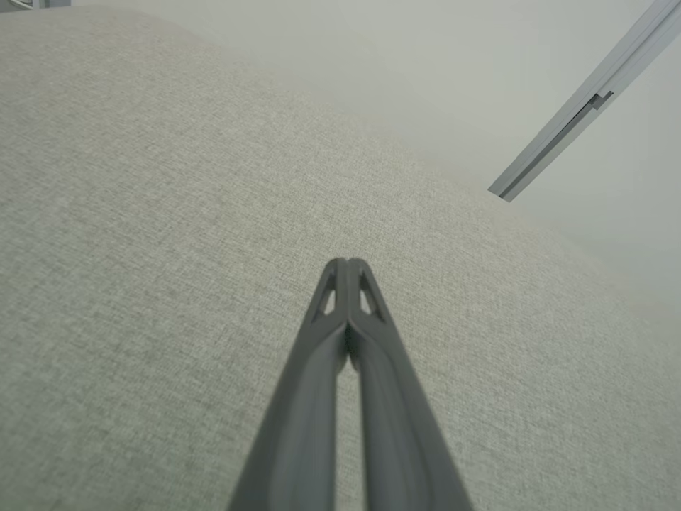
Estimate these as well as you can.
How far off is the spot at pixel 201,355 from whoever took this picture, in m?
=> Estimated at 0.15 meters.
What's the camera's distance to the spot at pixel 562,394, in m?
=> Close to 0.22 meters.
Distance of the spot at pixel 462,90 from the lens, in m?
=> Its depth is about 0.62 meters.
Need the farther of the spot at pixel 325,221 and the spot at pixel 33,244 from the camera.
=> The spot at pixel 325,221 is further away.
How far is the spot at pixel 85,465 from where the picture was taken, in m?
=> It's roughly 0.12 meters from the lens.
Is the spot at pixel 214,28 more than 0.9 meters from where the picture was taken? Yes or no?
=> no
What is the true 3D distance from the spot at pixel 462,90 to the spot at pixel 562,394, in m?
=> About 0.57 meters apart.
